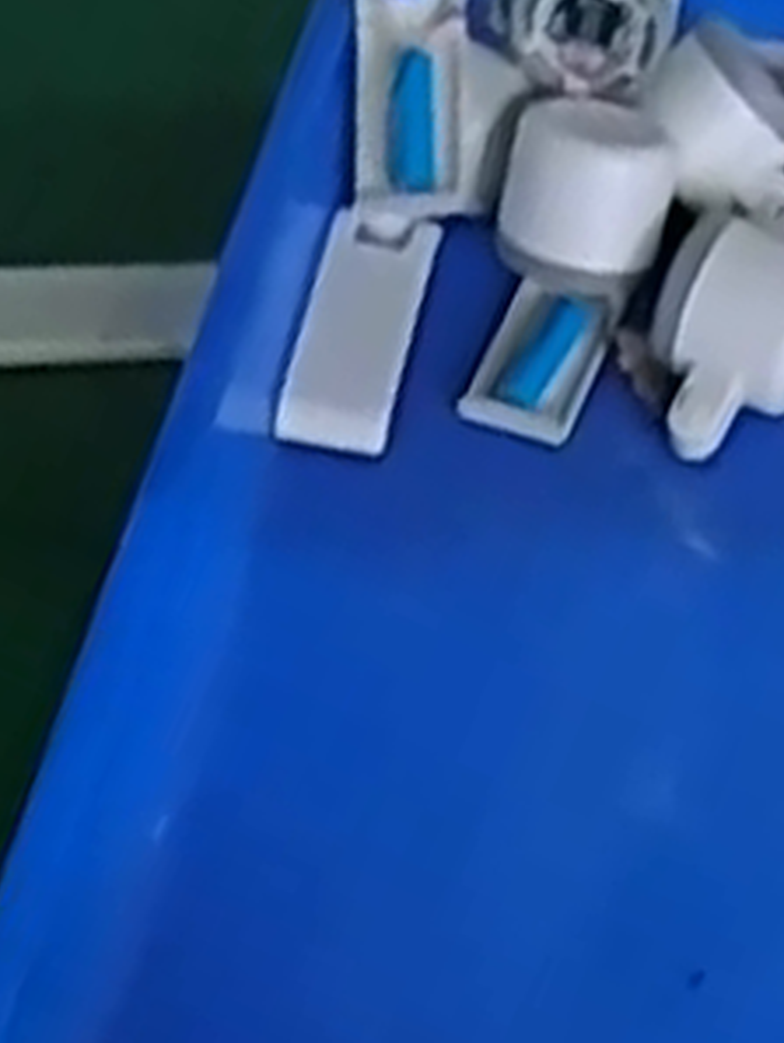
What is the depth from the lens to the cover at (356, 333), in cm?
76.3
